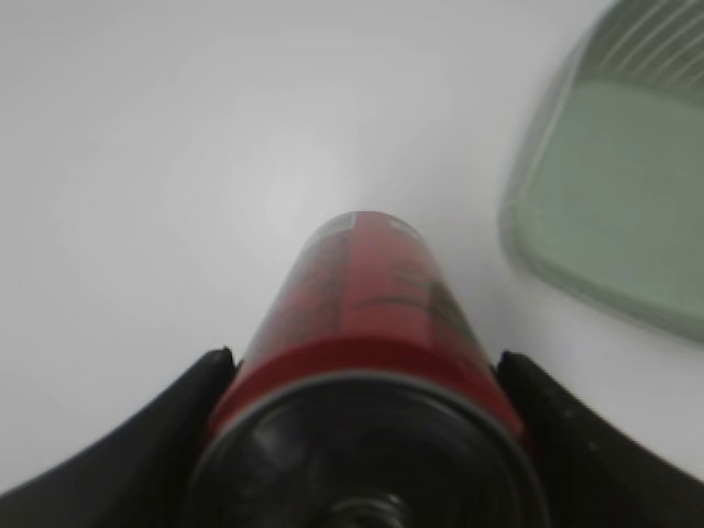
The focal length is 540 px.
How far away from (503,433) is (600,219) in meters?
0.295

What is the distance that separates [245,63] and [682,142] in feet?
0.928

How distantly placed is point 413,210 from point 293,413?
0.281 m

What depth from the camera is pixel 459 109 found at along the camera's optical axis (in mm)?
350

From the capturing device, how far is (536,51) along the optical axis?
0.346 meters

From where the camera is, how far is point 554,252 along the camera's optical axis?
1.133ft

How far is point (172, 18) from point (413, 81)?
16.6cm

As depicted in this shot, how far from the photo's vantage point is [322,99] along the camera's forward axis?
0.357m

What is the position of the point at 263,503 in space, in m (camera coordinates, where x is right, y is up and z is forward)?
(-0.014, -0.039, 0.082)

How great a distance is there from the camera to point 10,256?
37.4 cm

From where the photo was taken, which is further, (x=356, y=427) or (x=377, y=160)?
(x=377, y=160)

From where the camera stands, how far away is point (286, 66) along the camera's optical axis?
1.174ft

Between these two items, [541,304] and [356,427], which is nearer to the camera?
[356,427]

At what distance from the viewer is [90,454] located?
3.08 inches

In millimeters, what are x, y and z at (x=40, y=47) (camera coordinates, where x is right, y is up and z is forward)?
(-214, 137, 370)

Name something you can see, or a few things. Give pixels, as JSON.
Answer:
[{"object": "cola", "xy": [369, 298]}]

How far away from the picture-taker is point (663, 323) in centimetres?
34.2

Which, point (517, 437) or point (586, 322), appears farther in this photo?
point (586, 322)
